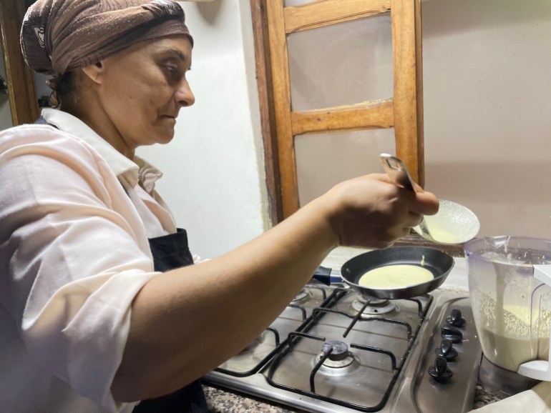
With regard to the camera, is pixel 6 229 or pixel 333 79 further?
pixel 333 79

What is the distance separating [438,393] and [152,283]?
0.53m

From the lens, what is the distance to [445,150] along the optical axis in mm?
2736

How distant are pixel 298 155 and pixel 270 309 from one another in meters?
1.08

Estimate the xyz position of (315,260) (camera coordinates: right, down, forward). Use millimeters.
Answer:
(48, 64, 467)

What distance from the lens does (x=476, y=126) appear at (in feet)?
8.64

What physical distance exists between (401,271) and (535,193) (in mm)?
2023

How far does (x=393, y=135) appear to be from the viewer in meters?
1.30

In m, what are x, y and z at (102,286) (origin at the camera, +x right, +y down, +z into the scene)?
(-0.17, 0.08, 0.38)

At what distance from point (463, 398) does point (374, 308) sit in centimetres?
36

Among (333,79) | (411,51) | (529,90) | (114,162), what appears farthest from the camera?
(529,90)

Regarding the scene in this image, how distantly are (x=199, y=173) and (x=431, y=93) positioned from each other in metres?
1.97

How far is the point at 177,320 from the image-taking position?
39 centimetres

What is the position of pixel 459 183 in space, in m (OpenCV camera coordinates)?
(1.25, -0.15, 2.65)

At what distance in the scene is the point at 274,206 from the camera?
1479 mm

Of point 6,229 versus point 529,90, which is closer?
point 6,229

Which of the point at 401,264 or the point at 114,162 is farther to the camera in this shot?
the point at 401,264

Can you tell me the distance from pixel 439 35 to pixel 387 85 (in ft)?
5.67

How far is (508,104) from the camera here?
8.32ft

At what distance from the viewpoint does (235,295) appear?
401 mm

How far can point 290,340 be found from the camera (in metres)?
0.85

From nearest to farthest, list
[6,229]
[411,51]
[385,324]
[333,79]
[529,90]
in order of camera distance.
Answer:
[6,229] < [385,324] < [411,51] < [333,79] < [529,90]

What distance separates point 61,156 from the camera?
0.45 metres
